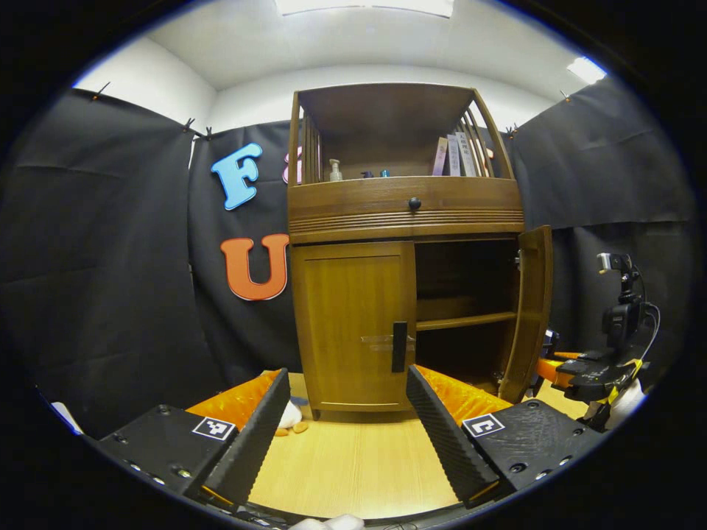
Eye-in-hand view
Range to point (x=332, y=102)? 52.9 centimeters
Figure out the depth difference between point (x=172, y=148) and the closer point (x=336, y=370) 18.2 centimeters
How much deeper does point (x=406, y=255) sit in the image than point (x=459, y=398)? 35.5 centimeters
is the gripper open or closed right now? it's open
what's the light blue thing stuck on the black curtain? a letter f
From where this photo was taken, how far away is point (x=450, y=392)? 10.2 centimeters
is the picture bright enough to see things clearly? yes, it's well lit
